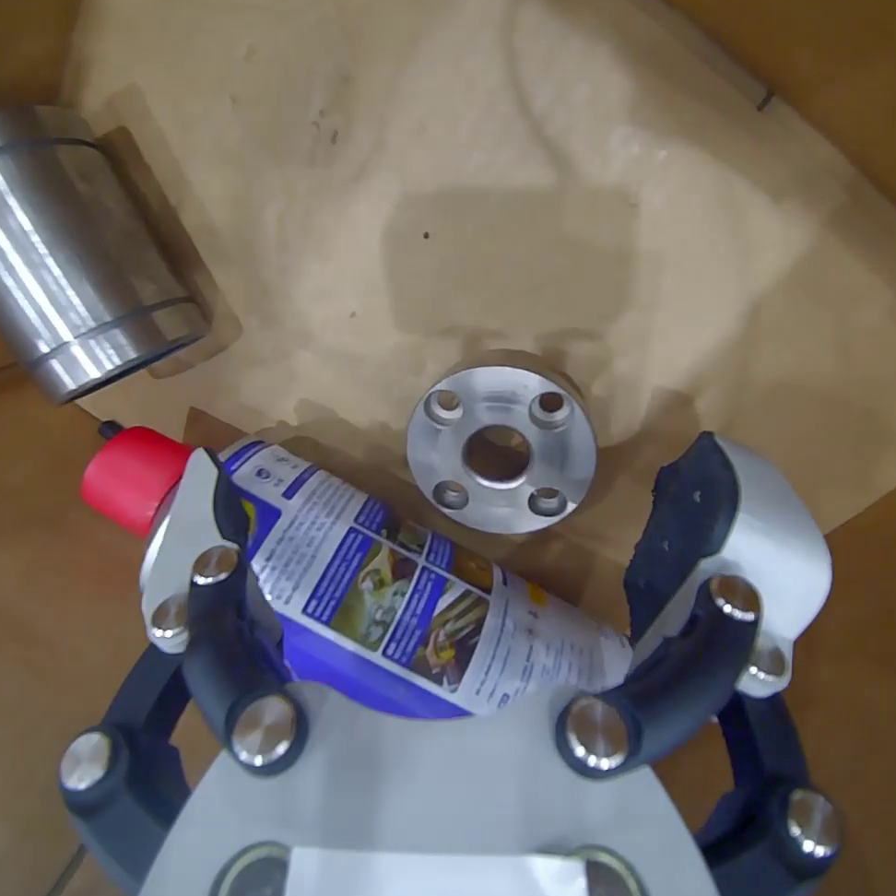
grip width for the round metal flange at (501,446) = 5.6 cm
